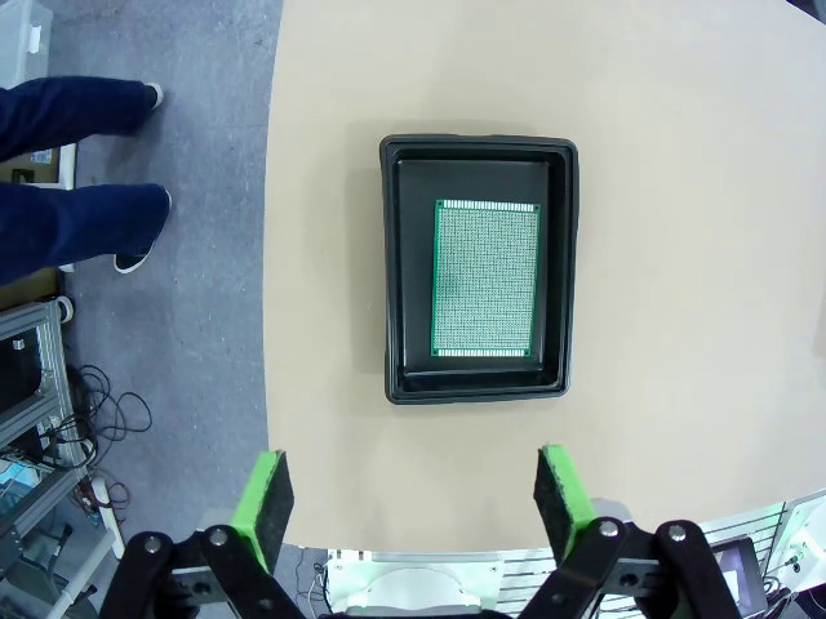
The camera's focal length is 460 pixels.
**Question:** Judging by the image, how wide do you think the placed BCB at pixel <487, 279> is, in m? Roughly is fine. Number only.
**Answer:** 0.08

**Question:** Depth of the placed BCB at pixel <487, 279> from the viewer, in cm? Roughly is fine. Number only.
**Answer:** 35

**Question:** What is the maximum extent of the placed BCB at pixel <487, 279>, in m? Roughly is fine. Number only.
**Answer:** 0.12

